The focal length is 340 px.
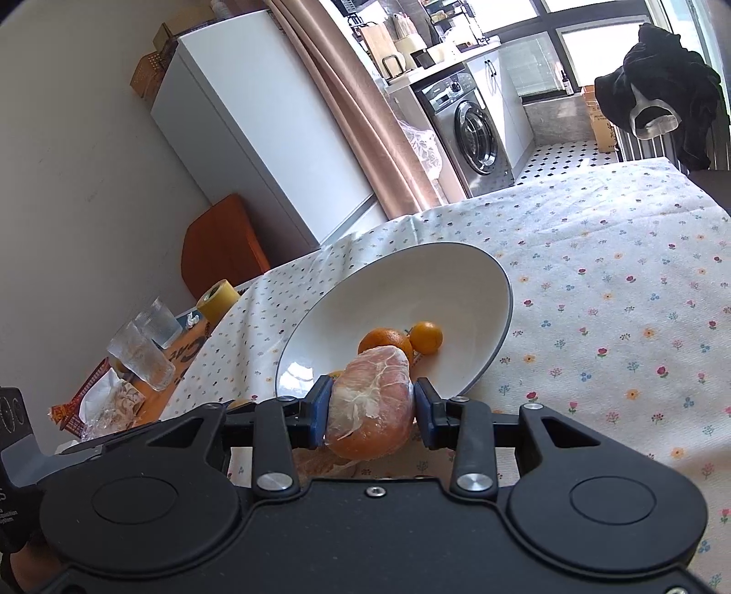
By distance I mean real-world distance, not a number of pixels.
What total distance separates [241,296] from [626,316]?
24.53 inches

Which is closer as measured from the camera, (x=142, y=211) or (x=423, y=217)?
(x=423, y=217)

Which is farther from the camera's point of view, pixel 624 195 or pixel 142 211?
pixel 142 211

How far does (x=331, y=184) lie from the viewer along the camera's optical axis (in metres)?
1.104

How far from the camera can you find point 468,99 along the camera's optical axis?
1.590m

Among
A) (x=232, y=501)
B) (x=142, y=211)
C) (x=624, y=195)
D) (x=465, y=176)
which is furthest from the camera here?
(x=465, y=176)

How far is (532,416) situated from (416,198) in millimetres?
1277

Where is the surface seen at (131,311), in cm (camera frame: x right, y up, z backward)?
(-96.6, -3.7, -110.4)

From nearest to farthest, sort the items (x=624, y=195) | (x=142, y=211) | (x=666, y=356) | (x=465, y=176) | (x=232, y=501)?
(x=232, y=501) < (x=666, y=356) < (x=624, y=195) < (x=142, y=211) < (x=465, y=176)

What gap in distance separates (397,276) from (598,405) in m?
0.220

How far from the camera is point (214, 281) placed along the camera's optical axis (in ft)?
3.985

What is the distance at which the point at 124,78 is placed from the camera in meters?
0.922

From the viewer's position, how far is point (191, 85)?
80.0 cm

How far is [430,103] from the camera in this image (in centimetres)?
139.3

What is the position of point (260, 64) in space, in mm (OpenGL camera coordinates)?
(-373, 774, -867)

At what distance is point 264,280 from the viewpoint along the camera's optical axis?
0.612 metres

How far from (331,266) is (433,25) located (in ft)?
8.510

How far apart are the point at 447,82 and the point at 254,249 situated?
1.294 m

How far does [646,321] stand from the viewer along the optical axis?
0.178 metres

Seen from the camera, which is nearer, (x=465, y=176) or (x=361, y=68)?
(x=361, y=68)

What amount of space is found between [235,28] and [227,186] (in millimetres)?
590

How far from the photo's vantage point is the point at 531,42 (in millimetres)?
1785

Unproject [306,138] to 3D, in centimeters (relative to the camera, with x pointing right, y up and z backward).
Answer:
(-22.7, 54.1, -102.4)
